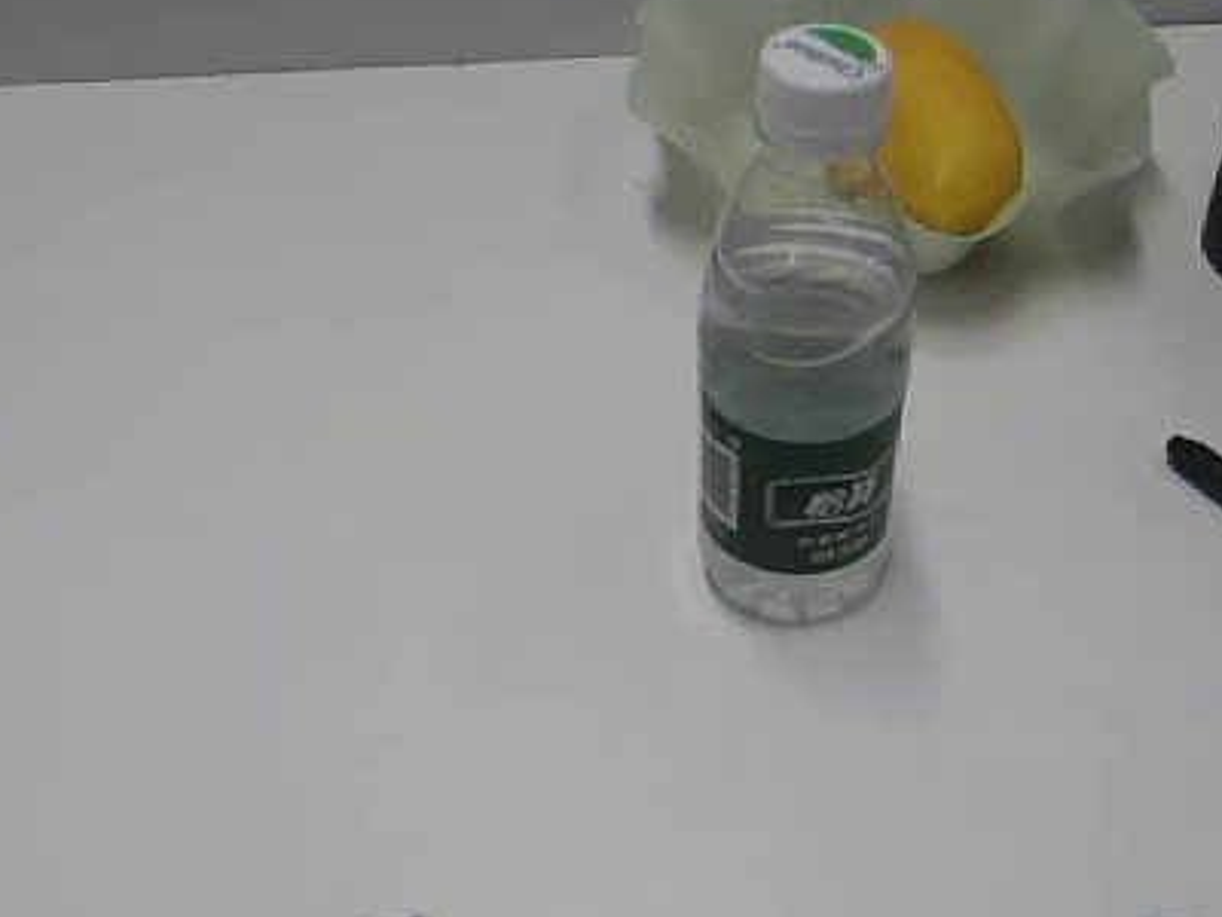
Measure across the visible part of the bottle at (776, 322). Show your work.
Physical size ≈ 5.5 cm
Opposite edges: (700, 318), (910, 329)
Size in pixels = √((910 - 700)² + (329 - 318)²) = 210 px
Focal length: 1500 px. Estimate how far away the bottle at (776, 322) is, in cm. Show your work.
Distance from the camera = focal length × physical size / size in pixels = 1500 × 5.5 / 210 = 39.3 cm
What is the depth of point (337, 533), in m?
0.484
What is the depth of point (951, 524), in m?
0.491
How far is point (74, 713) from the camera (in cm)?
43.5
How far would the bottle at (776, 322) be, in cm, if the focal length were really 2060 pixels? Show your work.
Distance from the camera = focal length × physical size / size in pixels = 2060 × 5.5 / 210 = 54.0 cm
